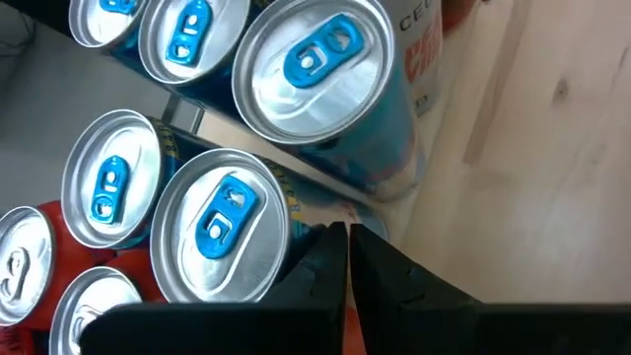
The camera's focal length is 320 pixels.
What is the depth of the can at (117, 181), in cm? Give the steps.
Actual span ≈ 5.3 cm
Edges: (75, 236), (162, 123)
Span in the image = √((162 - 75)² + (236 - 123)²) = 143 px
Distance = focal length · actual span / span in the image = 320 · 5.3 / 143 = 11.9 cm
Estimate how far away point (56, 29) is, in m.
1.81
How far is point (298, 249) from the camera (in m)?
0.09
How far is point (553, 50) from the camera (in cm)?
23.2
